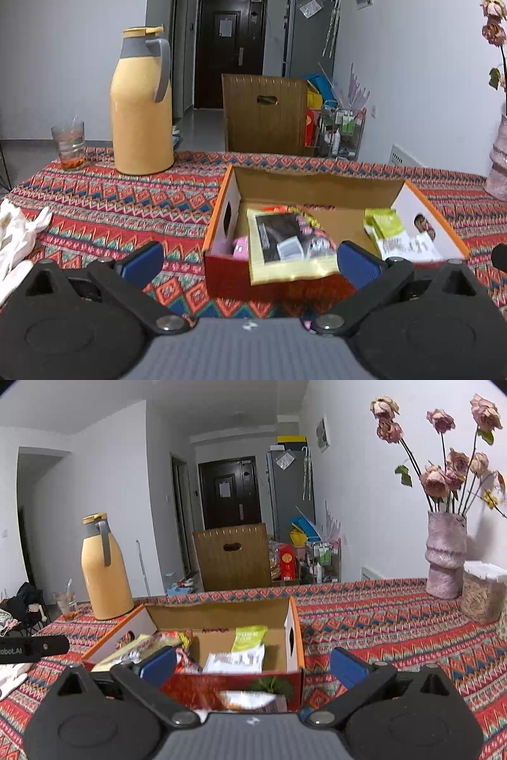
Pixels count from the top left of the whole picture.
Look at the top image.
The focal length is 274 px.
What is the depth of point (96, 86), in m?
2.46
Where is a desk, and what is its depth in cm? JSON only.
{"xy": [128, 202], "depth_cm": 44.9}
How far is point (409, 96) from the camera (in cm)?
133.0
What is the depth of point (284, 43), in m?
2.84
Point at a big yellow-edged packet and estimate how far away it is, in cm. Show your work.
Position in the image: (284, 246)
Edge pixels: (250, 246), (330, 240)
Size in the image = √((330 − 250)² + (246 − 240)²) = 80 px
Real size ≈ 8.2 cm
Distance from the camera = focal length × real size ÷ size in the image = 274 × 8.2 ÷ 80 = 28.1 cm
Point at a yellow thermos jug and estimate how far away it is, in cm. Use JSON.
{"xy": [142, 104], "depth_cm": 49.4}
